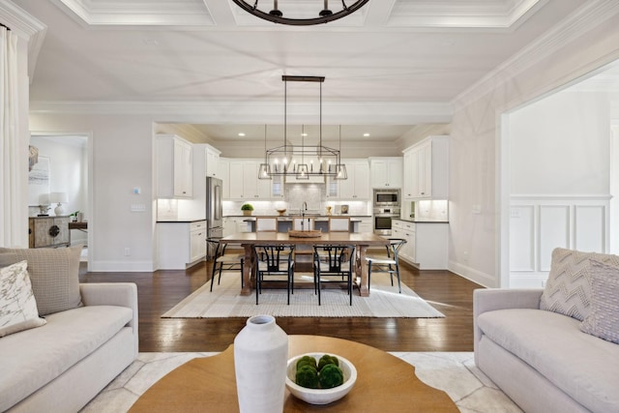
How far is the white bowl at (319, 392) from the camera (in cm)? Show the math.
Edges: (285, 378), (357, 378)
Actual span ≈ 25.5 cm
Span in pixels = 357 - 285 = 72 px
Focal length ≈ 310 px
Depth = focal length × actual span / span in pixels = 310 × 25.5 / 72 = 109.8 cm
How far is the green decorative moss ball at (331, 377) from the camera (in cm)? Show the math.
Edges: (318, 376), (343, 376)
Actual span ≈ 9.4 cm
Span in pixels = 343 - 318 = 25 px
Depth = focal length × actual span / span in pixels = 310 × 9.4 / 25 = 116.6 cm
